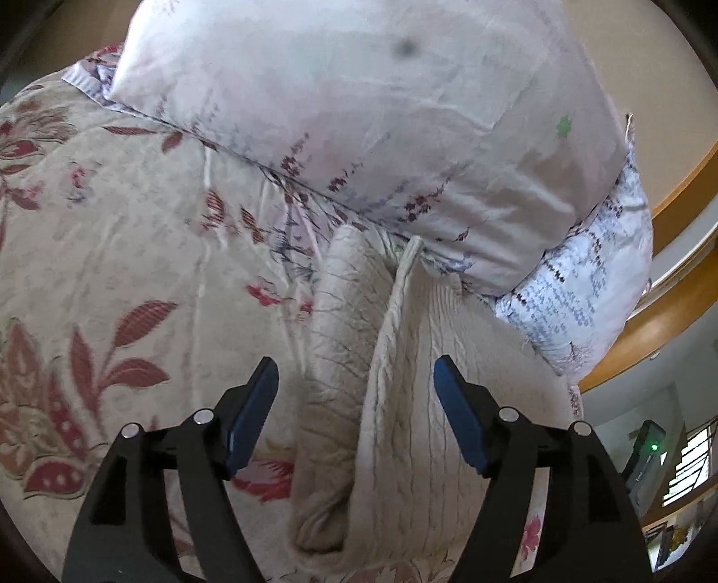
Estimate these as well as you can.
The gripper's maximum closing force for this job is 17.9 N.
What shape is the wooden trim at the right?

The wooden trim looks curved, like an arc.

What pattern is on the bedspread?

It has a floral pattern with reddish leaves and flowers on a pale background.

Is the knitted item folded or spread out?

Folded

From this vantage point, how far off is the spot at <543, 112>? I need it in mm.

about 140 mm

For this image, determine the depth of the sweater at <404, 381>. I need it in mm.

about 164 mm

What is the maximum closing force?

The maximum closing force is 17.9 N.

